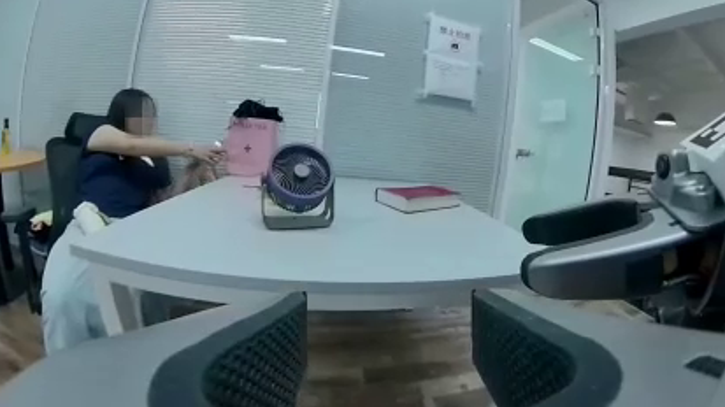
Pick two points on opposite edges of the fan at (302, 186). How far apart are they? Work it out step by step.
Physical size: about 15.9 cm
Edges: (262, 186), (332, 186)
Size in the image = 332 - 262 = 70 px
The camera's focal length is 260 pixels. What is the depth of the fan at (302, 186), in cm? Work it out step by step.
Depth = focal length * physical size / size in the image = 260 * 15.9 / 70 = 59.1 cm
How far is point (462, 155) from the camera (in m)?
1.57
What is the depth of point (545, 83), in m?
2.22
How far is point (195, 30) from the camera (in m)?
1.14
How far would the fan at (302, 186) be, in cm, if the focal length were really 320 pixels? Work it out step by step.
Depth = focal length * physical size / size in the image = 320 * 15.9 / 70 = 72.7 cm
